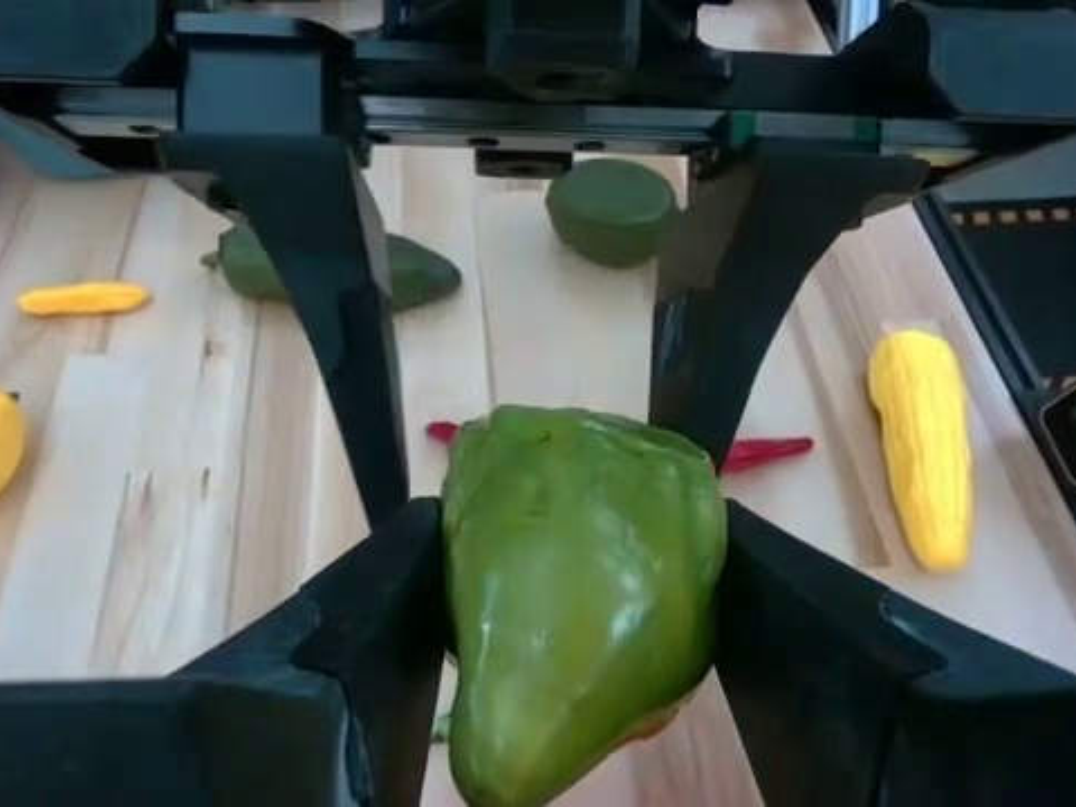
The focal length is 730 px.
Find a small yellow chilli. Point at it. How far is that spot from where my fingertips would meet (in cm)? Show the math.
Where the fingertips would meet: pixel (574, 538), depth ≈ 11.0 cm
Small yellow chilli: pixel (84, 299), depth ≈ 38.3 cm
Ahead = object depth − fingertip depth = 38.3 − 11.0 = 27.3 cm
Right of the fingertips ≈ -23.5 cm
Down from the fingertips ≈ -7.8 cm
Distance = √(ahead² + right² + down²) = √(27.3² + (-23.5)² + (-7.8)²) = 36.9 cm
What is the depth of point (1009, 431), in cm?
36.9
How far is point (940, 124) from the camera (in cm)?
12.3
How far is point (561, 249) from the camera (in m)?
0.423
